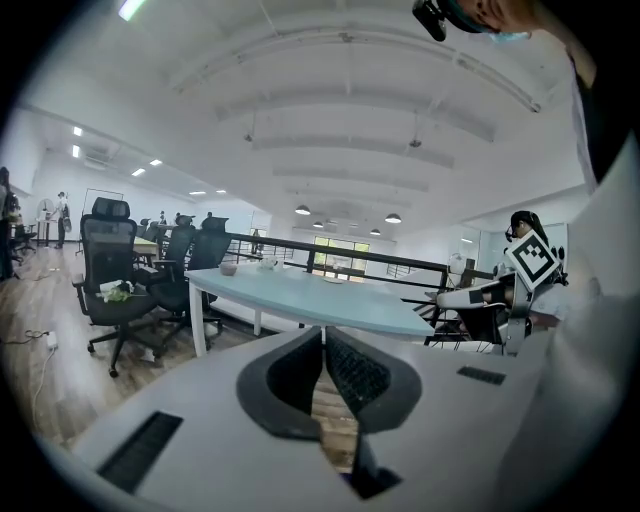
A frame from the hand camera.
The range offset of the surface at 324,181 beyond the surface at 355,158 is 1.41 m.
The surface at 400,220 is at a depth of 4.52 m.
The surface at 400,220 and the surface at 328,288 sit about 4.61 m from each other.
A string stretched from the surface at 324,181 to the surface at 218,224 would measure 4.66 m.
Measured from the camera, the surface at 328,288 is 0.90 m away.
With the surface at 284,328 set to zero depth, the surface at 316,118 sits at 1.15 m.
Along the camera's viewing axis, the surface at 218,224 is 1.31 m out.
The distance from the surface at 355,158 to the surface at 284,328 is 4.37 m.
